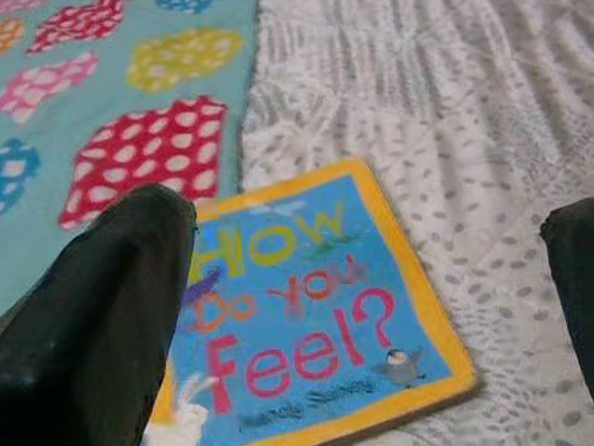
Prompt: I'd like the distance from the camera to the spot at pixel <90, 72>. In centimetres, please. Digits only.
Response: 61.9

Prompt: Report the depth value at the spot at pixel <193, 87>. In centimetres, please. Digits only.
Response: 53.5

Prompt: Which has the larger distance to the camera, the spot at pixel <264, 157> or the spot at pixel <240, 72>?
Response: spot at pixel <240, 72>

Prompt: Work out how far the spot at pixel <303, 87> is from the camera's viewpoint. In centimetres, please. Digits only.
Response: 49.2

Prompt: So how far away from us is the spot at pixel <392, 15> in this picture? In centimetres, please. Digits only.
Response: 54.3

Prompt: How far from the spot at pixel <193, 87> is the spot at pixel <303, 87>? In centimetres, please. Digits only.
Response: 11.7

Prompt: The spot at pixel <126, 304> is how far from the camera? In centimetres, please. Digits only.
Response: 7.1

